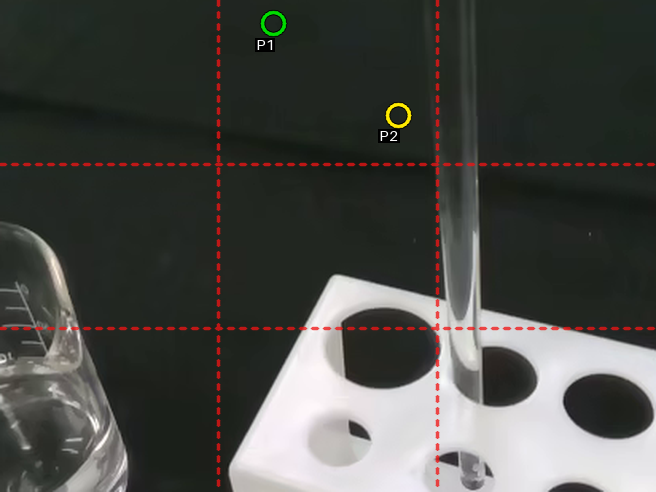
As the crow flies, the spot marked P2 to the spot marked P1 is 4.3 inches.
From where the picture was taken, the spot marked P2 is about 18.8 inches away.
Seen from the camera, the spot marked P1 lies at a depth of 21.4 inches.
